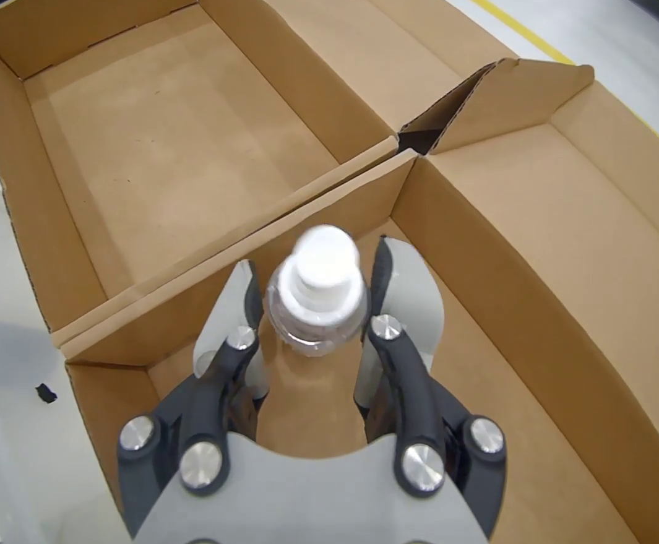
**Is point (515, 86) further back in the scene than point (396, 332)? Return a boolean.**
true

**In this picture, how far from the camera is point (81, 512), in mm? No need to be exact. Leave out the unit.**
166

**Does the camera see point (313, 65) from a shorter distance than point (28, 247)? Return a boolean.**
false

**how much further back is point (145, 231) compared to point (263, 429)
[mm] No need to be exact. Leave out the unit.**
35

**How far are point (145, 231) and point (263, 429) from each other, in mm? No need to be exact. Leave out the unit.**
166

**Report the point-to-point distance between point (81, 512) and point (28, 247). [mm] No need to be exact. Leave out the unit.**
162

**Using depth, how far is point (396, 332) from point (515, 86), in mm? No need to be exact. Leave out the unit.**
190

